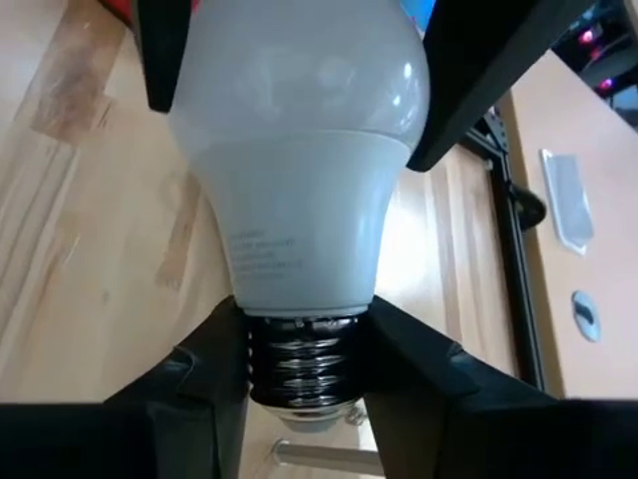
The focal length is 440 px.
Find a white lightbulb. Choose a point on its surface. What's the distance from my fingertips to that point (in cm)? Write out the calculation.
Where the fingertips would meet: pixel (312, 308), depth ≈ 10.9 cm
White lightbulb: pixel (297, 115), depth ≈ 7.7 cm
Forward = object depth − fingertip depth = 7.7 − 10.9 = -3.2 cm
Right of the fingertips ≈ -0.6 cm
Down from the fingertips ≈ -4.0 cm
Total distance = √(forward² + right² + down²) = √((-3.2)² + (-0.6)² + (-4.0)²) = 5.2 cm
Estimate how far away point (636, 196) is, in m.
0.971
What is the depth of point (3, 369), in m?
0.241
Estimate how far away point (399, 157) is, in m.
0.089
